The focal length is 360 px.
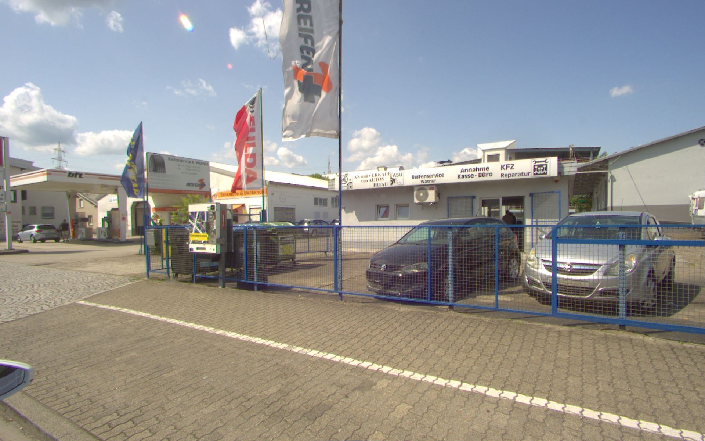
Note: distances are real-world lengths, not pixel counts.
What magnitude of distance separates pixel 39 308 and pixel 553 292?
28.3 feet

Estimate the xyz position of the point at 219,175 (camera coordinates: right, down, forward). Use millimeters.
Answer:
(-12291, -4536, 33113)

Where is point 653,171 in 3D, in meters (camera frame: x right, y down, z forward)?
(22.01, -3.91, 26.37)

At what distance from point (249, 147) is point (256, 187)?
4.62ft

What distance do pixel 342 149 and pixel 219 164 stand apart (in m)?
37.6

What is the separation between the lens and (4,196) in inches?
786

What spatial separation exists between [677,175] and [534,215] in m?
21.0

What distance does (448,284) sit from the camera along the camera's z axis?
20.9 feet

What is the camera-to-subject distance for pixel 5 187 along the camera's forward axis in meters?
20.0

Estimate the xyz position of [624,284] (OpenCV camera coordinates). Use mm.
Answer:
(3183, 645, 4226)

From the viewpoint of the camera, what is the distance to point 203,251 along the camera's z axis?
7.74 meters

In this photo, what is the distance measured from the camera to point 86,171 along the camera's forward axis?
84.3 ft

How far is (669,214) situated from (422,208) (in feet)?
73.9

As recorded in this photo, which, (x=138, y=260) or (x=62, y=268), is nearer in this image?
(x=62, y=268)

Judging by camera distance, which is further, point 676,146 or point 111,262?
point 676,146

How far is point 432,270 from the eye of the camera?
5319mm

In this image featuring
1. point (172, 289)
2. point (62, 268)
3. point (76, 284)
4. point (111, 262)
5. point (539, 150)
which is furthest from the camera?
point (539, 150)

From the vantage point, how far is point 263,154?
43.2 feet

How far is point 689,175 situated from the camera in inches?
997

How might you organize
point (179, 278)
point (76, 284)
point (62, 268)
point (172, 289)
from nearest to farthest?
point (172, 289), point (76, 284), point (179, 278), point (62, 268)

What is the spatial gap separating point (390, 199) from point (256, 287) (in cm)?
969

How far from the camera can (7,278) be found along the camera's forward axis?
973cm

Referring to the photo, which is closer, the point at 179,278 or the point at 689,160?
the point at 179,278
